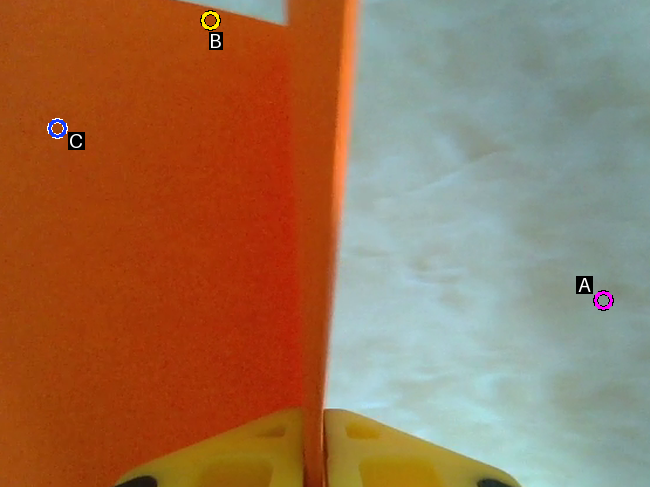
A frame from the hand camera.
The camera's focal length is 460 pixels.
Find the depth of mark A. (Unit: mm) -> 314 mm
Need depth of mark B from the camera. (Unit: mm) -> 248 mm
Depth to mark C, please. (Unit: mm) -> 224 mm
